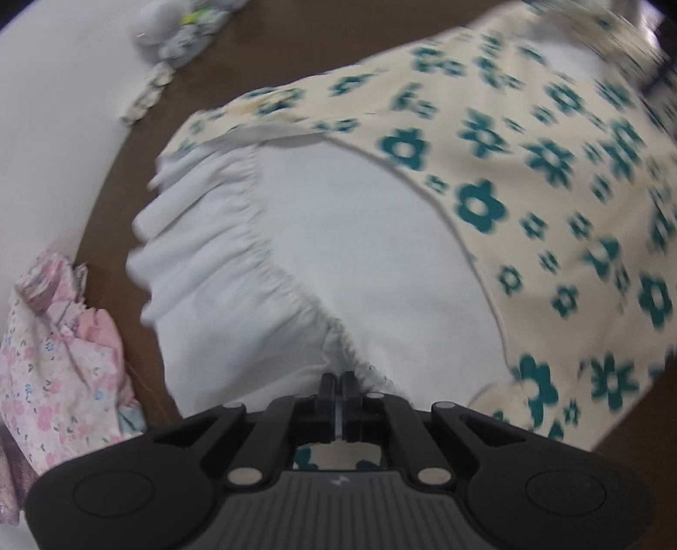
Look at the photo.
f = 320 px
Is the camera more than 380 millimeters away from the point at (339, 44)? no
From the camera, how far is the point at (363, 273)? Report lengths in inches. about 7.0 inches
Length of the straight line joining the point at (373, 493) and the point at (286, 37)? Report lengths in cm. about 42.7 centimeters
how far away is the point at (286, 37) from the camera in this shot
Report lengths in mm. about 311 millimeters
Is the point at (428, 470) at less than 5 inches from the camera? yes
